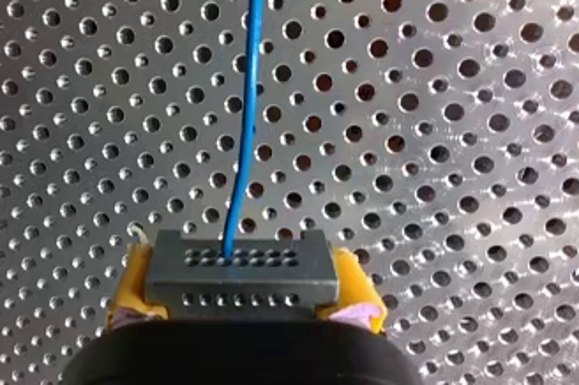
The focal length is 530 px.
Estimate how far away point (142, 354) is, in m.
0.08
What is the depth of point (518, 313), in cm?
26.5
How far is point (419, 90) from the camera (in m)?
0.24
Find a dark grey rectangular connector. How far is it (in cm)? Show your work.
Position in the image: (269, 283)
Edges: (147, 275), (336, 275)
Size in pixels = 336 − 147 = 189 px
Physical size ≈ 4.0 cm
Distance = focal length × physical size ÷ size in pixels = 530 × 4.0 ÷ 189 = 11.2 cm
